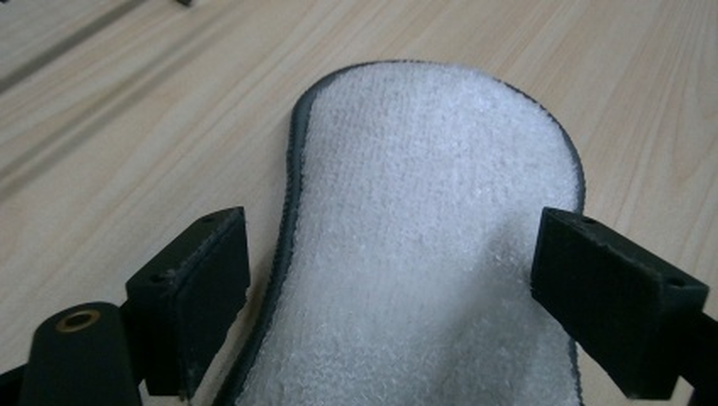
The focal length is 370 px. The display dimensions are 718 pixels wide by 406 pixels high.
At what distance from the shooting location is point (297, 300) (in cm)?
8.9

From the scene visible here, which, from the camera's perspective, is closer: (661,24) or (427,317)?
(427,317)

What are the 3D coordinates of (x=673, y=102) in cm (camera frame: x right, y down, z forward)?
(13.8, -4.4, 15.9)

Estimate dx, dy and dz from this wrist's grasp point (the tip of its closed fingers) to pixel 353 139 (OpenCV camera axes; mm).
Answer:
(-12, -27, 6)

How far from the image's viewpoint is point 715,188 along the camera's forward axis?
0.144 meters

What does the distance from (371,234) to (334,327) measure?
25mm

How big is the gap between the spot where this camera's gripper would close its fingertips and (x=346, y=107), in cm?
4.7

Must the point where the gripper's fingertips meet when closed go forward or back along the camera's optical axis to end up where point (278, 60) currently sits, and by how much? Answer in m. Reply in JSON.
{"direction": "forward", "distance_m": 0.030}

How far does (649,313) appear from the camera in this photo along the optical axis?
0.062 metres

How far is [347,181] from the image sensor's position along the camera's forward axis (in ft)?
0.336

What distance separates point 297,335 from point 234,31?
12.2 centimetres

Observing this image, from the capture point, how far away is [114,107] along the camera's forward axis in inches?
4.99

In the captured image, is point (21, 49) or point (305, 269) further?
point (21, 49)

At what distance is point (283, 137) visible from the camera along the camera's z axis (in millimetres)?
130

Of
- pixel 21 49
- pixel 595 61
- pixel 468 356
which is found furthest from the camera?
pixel 595 61

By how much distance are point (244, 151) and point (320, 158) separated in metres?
0.027

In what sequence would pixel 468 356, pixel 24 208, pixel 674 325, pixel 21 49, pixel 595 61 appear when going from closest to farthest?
pixel 674 325
pixel 468 356
pixel 24 208
pixel 21 49
pixel 595 61

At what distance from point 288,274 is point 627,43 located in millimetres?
188

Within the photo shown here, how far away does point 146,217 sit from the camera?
0.114 meters

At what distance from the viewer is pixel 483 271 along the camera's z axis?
95mm

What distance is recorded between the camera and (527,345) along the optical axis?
0.088 m

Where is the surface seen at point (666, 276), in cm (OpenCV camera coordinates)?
(5.2, 1.2, 6.1)

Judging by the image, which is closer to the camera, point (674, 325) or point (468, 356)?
point (674, 325)

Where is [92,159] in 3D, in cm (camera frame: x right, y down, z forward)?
(-8.6, -1.4, 11.9)

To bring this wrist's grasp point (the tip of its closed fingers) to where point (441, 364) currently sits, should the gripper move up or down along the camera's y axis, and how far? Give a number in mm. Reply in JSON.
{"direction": "down", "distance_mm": 31}

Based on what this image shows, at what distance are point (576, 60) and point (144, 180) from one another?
0.595 feet

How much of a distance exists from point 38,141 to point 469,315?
0.143 metres
